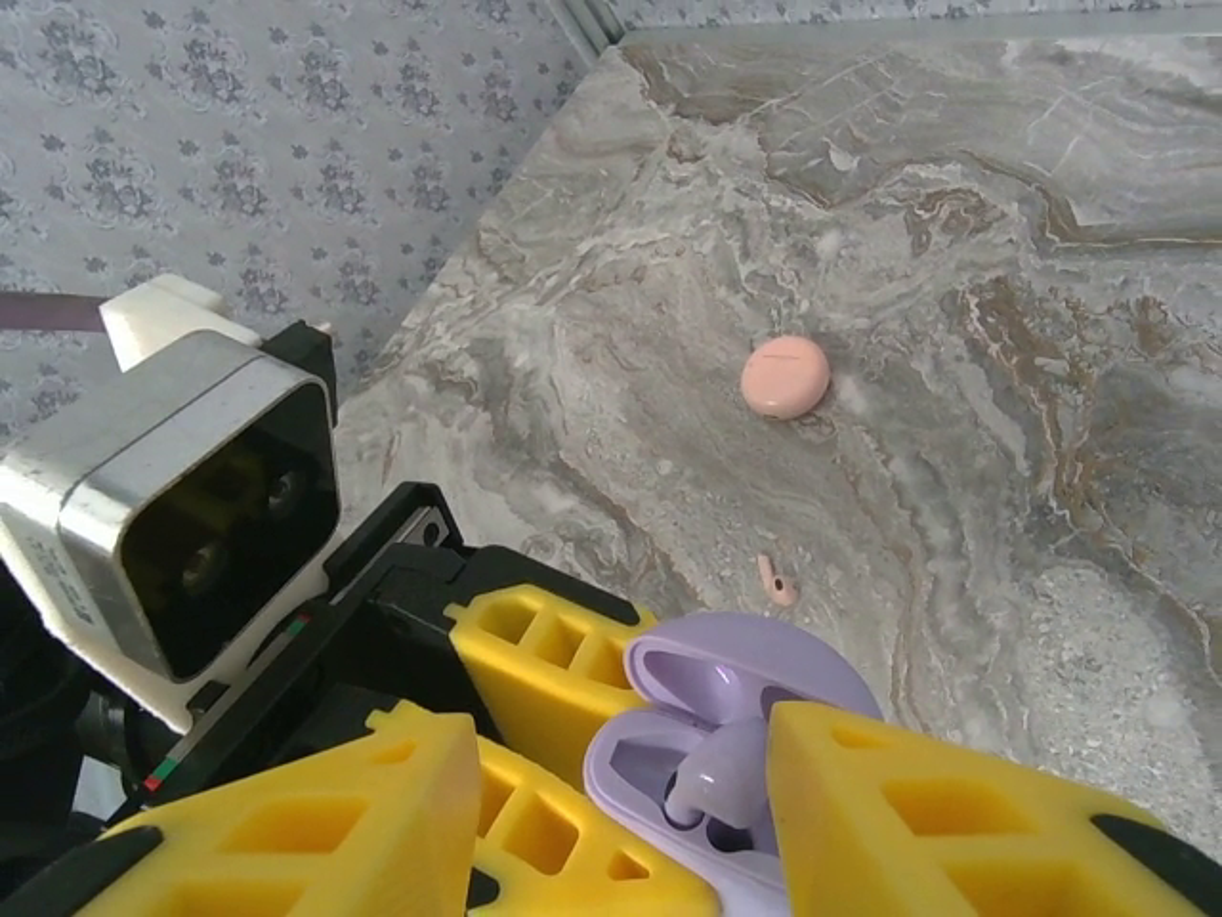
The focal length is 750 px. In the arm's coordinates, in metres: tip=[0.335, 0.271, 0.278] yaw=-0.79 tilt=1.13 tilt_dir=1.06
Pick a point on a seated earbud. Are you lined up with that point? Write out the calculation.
Seated earbud: pixel (713, 780)
Where the gripper would land if it went straight down: (735, 788)
Gap right in the image ≈ -0.004 m
Gap up in the image ≈ 0.001 m
Image right, in the arm's axes = (cos(yaw), sin(yaw)) = (cos(-0.79), sin(-0.79)) = (0.704, -0.710)
Image up, in the arm's axes = (-sin(yaw), cos(yaw)) = (0.710, 0.704)
Move = gap right · image right + gap up · image up = -0.004 · (0.704, -0.710) + 0.001 · (0.710, 0.704) = (-0.002, 0.004) m
Target = tip + move = (0.335, 0.271) + (-0.002, 0.004) = (0.333, 0.275) m
Distance to move = √((-0.002)² + 0.004²) = 0.004 m
Lined up (within 0.02 m)? 0.004 < 0.02, so yes
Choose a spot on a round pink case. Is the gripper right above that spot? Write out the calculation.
Round pink case: pixel (785, 375)
Where the gripper would land if it went straight down: (735, 788)
Gap right in the image ≈ -0.028 m (measured in the arm's xy plane; from this camera angle, the point appears right of the landing spot)
Gap up in the image ≈ 0.245 m
Image right, in the arm's axes = (cos(yaw), sin(yaw)) = (cos(-0.79), sin(-0.79)) = (0.704, -0.710)
Image up, in the arm's axes = (-sin(yaw), cos(yaw)) = (0.710, 0.704)
Move = gap right · image right + gap up · image up = -0.028 · (0.704, -0.710) + 0.245 · (0.710, 0.704) = (0.154, 0.192) m
Target = tip + move = (0.335, 0.271) + (0.154, 0.192) = (0.489, 0.463) m
Distance to move = √(0.154² + 0.192²) = 0.246 m
Lined up (within 0.02 m)? 0.246 ≥ 0.02, so no
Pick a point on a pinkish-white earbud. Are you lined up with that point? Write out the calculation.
Pinkish-white earbud: pixel (772, 581)
Where the gripper would land if it went straight down: (735, 788)
Gap right in the image ≈ -0.058 m (measured in the arm's xy plane; from this camera angle, the point appears right of the landing spot)
Gap up in the image ≈ 0.136 m
Image right, in the arm's axes = (cos(yaw), sin(yaw)) = (cos(-0.79), sin(-0.79)) = (0.704, -0.710)
Image up, in the arm's axes = (-sin(yaw), cos(yaw)) = (0.710, 0.704)
Move = gap right · image right + gap up · image up = -0.058 · (0.704, -0.710) + 0.136 · (0.710, 0.704) = (0.056, 0.137) m
Target = tip + move = (0.335, 0.271) + (0.056, 0.137) = (0.391, 0.408) m
Distance to move = √(0.056² + 0.137²) = 0.148 m
Lined up (within 0.02 m)? 0.148 ≥ 0.02, so no
